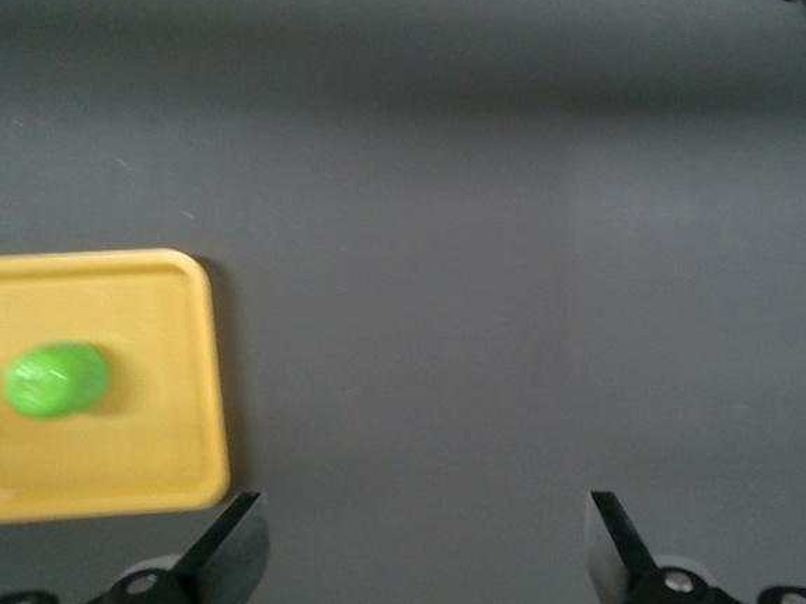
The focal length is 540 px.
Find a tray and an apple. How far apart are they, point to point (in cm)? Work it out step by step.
Tray: pixel (184, 402), depth ≈ 56.4 cm
Apple: pixel (56, 380), depth ≈ 49.1 cm
Difference in the image plane ≈ 8.7 cm
Depth difference = 56.4 − 49.1 = 7.3 cm
Total distance = √(difference in the image plane² + depth difference²) = √(8.7² + 7.3²) = 11.4 cm
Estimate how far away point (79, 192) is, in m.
0.537
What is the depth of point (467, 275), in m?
0.566
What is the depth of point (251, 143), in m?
0.540
